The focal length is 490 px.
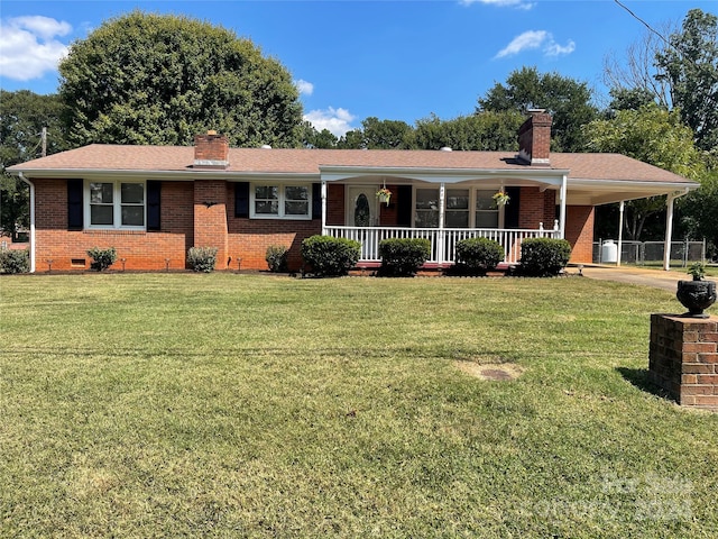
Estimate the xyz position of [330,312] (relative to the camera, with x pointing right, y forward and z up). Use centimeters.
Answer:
(-43, 730, -64)

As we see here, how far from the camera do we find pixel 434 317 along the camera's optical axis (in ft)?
22.8

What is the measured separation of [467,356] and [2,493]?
3.76 meters

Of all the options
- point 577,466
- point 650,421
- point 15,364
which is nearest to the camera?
point 577,466

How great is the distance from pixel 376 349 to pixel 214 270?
9781 mm

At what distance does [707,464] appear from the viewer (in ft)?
9.52

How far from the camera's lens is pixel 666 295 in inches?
348

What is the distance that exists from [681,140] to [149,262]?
2297 centimetres

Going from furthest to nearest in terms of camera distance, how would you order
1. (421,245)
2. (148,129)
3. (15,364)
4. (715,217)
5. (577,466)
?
(148,129), (715,217), (421,245), (15,364), (577,466)

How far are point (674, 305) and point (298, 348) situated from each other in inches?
248

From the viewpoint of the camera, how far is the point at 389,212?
15.2 metres

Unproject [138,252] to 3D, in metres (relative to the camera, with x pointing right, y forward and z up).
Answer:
(-6.45, 14.34, 0.51)

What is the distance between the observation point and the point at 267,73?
93.4 ft

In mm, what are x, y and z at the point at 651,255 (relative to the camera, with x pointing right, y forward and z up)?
(13001, 21781, 624)

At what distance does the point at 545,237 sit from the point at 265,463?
11370mm

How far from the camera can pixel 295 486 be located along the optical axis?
106 inches

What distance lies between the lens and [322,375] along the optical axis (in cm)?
436

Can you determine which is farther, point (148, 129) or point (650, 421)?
point (148, 129)

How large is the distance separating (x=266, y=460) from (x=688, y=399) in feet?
10.3

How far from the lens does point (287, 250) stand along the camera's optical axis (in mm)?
14367

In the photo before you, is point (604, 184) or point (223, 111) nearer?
point (604, 184)

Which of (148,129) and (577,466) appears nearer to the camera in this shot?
(577,466)

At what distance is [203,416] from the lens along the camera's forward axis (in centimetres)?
354
